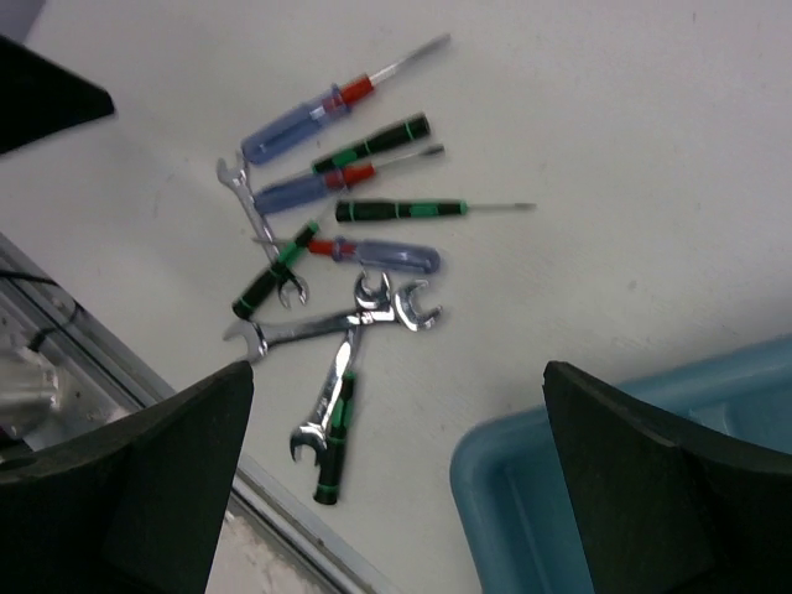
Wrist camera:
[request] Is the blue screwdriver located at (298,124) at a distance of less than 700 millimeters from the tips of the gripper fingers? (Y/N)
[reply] Y
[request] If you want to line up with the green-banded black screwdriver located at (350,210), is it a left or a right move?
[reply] Left
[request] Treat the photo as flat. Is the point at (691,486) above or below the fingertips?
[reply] Below
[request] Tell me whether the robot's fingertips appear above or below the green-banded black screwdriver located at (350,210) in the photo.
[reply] Below
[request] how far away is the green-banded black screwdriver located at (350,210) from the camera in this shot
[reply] 366 millimeters
